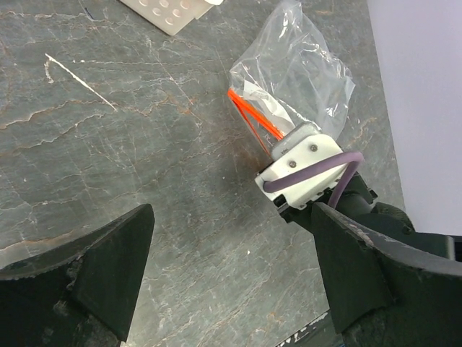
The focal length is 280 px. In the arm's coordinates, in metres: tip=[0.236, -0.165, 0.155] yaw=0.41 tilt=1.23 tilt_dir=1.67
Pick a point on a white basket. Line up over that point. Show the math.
White basket: at (170, 14)
Where the gripper would land: (128, 223)
Gap right in the picture ≈ 0.011 m
Gap up in the picture ≈ 0.206 m
Picture right, in the arm's axes = (cos(yaw), sin(yaw)) = (cos(0.41), sin(0.41)) = (0.917, 0.399)
Picture up, in the arm's axes = (-sin(yaw), cos(yaw)) = (-0.399, 0.917)
Move = gap right × picture right + gap up × picture up = 0.011 × (0.917, 0.399) + 0.206 × (-0.399, 0.917) = (-0.072, 0.193) m
Target = tip + move = (0.236, -0.165) + (-0.072, 0.193) = (0.164, 0.028) m
Length of the move = √((-0.072)² + 0.193²) = 0.206 m
Lined up to begin with (within 0.02 m)? 0.206 ≥ 0.02, so no
